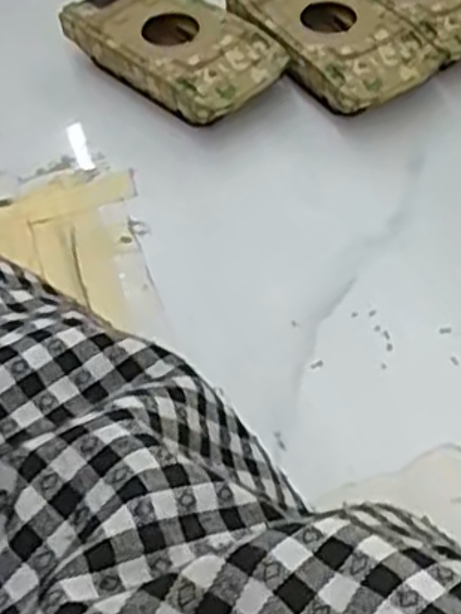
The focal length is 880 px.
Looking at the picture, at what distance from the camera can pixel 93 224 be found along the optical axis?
335 millimetres

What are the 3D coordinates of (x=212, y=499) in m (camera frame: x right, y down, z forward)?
(-0.003, 0.036, 0.172)

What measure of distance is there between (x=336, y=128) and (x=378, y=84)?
0.027 meters

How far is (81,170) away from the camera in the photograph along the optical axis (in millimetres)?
353

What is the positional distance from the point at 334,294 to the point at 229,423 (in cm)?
10.1

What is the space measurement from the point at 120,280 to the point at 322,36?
0.135 metres

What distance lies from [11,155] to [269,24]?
0.120 meters

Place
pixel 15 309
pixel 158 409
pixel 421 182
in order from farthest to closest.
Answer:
pixel 421 182, pixel 15 309, pixel 158 409

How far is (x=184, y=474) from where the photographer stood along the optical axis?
172 millimetres

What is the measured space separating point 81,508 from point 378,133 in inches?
9.22

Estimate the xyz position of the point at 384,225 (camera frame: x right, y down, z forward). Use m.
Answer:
(0.057, -0.030, 0.325)

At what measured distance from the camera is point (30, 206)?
1.128ft

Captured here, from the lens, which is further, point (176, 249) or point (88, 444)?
point (176, 249)

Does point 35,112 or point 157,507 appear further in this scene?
point 35,112

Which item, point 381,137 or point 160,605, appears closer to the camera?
point 160,605

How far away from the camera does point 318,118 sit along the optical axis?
363 mm

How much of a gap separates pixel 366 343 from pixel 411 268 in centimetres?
3.7

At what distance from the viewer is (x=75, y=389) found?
0.692 ft

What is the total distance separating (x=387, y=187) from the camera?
1.107 ft

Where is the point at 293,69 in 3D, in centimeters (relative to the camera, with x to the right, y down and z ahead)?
(2.6, -9.9, 35.9)

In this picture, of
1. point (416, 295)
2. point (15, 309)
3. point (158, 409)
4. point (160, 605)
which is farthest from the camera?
point (416, 295)

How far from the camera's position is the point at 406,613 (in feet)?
0.434

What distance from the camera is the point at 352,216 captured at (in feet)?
1.080
